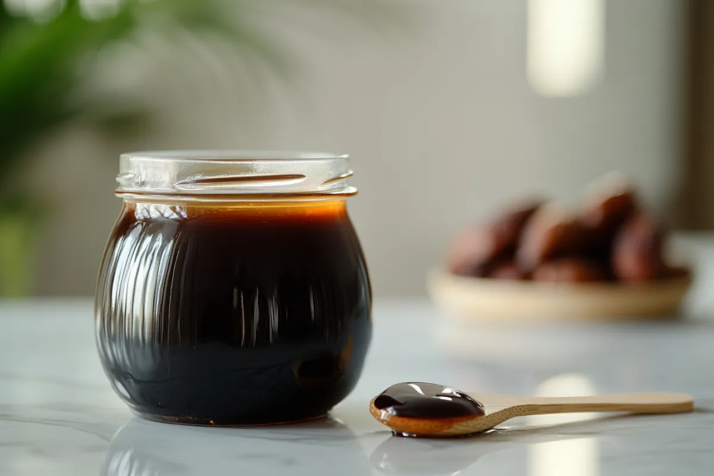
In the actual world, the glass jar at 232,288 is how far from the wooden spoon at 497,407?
8.9 cm
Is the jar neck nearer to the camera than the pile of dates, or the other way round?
the jar neck
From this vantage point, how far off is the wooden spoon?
42.7 cm
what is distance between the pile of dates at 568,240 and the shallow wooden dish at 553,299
4.2 cm
